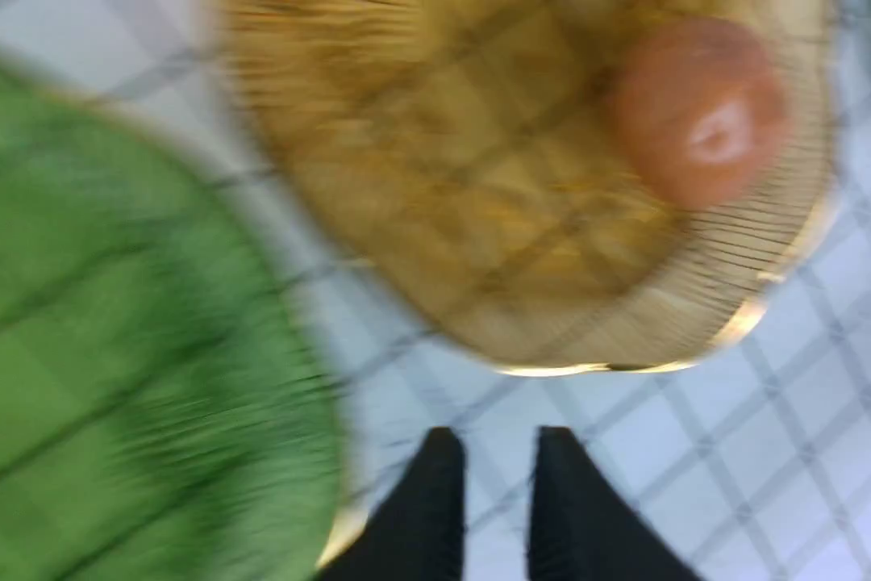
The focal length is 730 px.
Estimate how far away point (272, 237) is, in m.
0.266
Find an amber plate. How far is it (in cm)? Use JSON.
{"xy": [467, 202], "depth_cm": 29.3}
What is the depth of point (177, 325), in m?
0.253
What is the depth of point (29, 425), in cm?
24.0
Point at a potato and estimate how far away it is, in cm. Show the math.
Pixel: (698, 114)
Edge pixels: (620, 148), (779, 76)
Apparent span = √((779 - 620)² + (148 - 76)²) = 175 px
True span ≈ 6.9 cm
Distance = focal length · true span / apparent span = 730 · 6.9 / 175 = 28.8 cm
